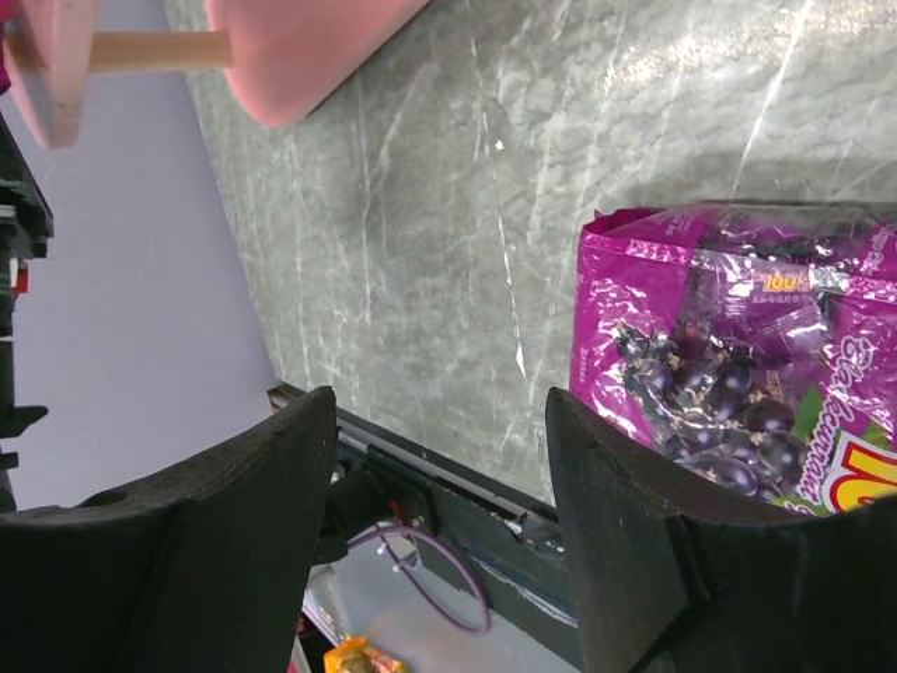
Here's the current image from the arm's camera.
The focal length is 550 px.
Question: How much does the wrist need to advance for the fingertips to be even with the magenta grape bag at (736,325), in inches?
Answer: 1.7 inches

Question: left or right for the magenta grape bag
Answer: right

